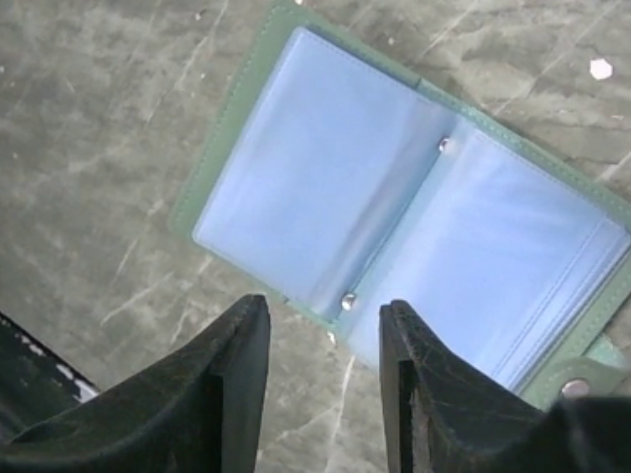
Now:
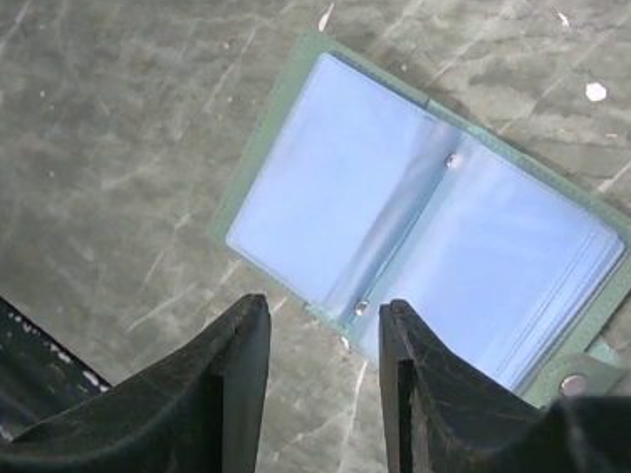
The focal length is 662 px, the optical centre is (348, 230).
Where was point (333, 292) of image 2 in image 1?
[318, 286]
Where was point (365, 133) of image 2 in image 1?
[349, 114]
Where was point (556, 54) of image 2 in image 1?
[557, 27]
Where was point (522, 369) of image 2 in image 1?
[521, 369]
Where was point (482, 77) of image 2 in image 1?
[476, 53]
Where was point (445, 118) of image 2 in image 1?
[436, 98]
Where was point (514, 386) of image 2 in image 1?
[512, 386]
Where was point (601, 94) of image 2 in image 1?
[607, 72]
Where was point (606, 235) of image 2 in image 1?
[612, 227]
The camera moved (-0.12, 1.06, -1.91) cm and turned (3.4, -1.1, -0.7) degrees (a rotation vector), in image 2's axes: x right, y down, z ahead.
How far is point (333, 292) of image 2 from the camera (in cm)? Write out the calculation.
Match in image 1: (318, 286)
Lens distortion: small
With the camera's turn undone = (318, 286) rotated by (-3.4, 1.1, 0.7) degrees = (330, 325)
Parallax in y = 325 - 292 = 33 px
Pixels from centre = 325 - 230 = 95 px
Depth = (focal length · move down - pixels from centre · move ahead) / parallax = (662 · 1.06 - 95 · (-1.91)) / 33 = (701.72 - (-181.45)) / 33 = 883.17 / 33 = 26.8 cm
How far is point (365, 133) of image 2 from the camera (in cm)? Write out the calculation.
Match in image 1: (349, 114)
Lens distortion: small
With the camera's turn undone = (349, 114) rotated by (-3.4, 1.1, 0.7) degrees = (363, 154)
Parallax in y = 154 - 133 = 21 px
Pixels from centre = 154 - 230 = -76 px
Depth = (focal length · move down - pixels from centre · move ahead) / parallax = (662 · 1.06 - (-76) · (-1.91)) / 21 = (701.72 - 145.16) / 21 = 556.56 / 21 = 26.5 cm
